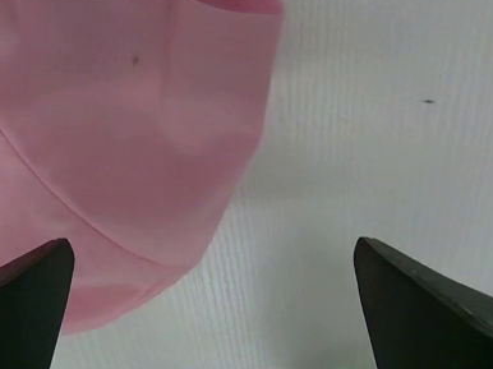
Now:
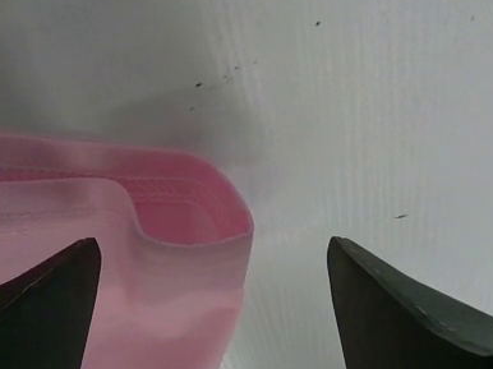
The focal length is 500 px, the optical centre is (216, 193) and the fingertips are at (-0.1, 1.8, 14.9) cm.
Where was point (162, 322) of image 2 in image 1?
[180, 132]
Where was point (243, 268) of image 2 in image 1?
[267, 80]
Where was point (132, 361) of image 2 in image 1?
[145, 165]
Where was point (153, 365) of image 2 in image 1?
[163, 174]
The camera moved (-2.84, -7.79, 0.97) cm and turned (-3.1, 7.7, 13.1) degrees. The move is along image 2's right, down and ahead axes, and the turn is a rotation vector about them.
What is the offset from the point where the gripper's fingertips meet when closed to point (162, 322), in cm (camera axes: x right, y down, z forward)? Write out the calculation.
In image 1: (180, 132)
Lens distortion: small
With the camera's turn undone = (180, 132) rotated by (3.1, -7.7, -13.1) degrees = (95, 121)
Shift in y = 121 - 322 = -201 px
Pixels from centre = 121 - 193 = -72 px
Depth = (focal length * move down - pixels from centre * move ahead) / shift = (500 * (-7.79) - (-72) * 0.97) / (-201) = (-3895 - (-69.84)) / (-201) = -3825.16 / (-201) = 19.0 cm
Right of the camera = (x - centre x) * depth / focal length = (162 - 216) * 19.0 / 500 = -2.1 cm
Down from the camera = (y - centre y) * depth / focal length = (322 - 193) * 19.0 / 500 = 4.9 cm
From the fingertips = (right, down, depth) - fingertips = (-2.1, 4.9, 19.0) - (-0.1, 1.8, 14.9) = (-2.0, 3.1, 4.1) cm
If I closed now, would that point be between the fingertips? no
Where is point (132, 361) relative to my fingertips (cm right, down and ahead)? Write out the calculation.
In image 1: (145, 165)
Lens distortion: small
With the camera's turn undone = (145, 165) rotated by (3.1, -7.7, -13.1) degrees = (67, 162)
Shift in y = 162 - 361 = -199 px
Pixels from centre = 162 - 193 = -31 px
Depth = (focal length * move down - pixels from centre * move ahead) / shift = (500 * (-7.79) - (-31) * 0.97) / (-199) = (-3895 - (-30.07)) / (-199) = -3864.93 / (-199) = 19.4 cm
Right of the camera = (x - centre x) * depth / focal length = (132 - 216) * 19.4 / 500 = -3.3 cm
Down from the camera = (y - centre y) * depth / focal length = (361 - 193) * 19.4 / 500 = 6.5 cm
From the fingertips = (right, down, depth) - fingertips = (-3.3, 6.5, 19.4) - (-0.1, 1.8, 14.9) = (-3.2, 4.7, 4.5) cm
If I closed now, would that point be between the fingertips? no
